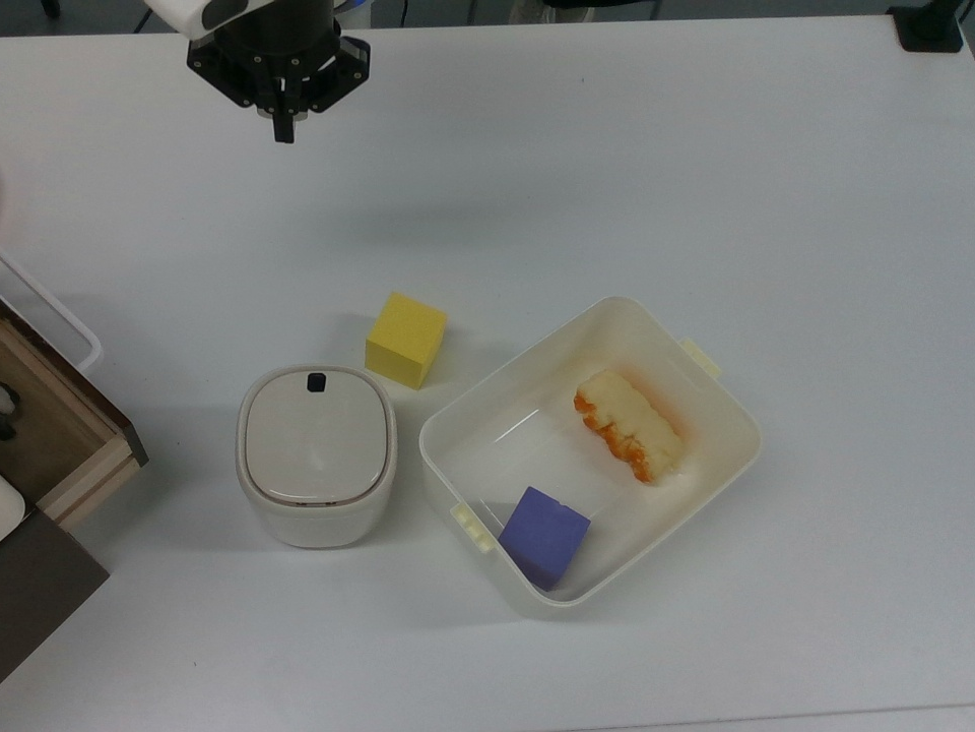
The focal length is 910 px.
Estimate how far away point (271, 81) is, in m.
0.64
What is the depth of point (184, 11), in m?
0.48
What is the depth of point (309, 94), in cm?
65.4
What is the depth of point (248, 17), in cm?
54.4
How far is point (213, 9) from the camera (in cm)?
49.5
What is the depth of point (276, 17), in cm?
54.3
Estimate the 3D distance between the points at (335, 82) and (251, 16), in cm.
9.9
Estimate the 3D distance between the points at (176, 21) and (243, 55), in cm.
12.4
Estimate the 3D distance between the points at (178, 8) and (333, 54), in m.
0.15
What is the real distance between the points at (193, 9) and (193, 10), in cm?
0.1
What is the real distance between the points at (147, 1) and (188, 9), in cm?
3.1
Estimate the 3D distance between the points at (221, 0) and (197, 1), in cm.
1.6
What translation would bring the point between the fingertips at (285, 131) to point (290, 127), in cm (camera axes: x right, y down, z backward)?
0.6, 0.3, 2.3
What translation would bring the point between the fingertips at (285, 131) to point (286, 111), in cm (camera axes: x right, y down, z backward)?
0.5, -0.4, 4.2
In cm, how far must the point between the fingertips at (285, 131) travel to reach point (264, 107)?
4.7
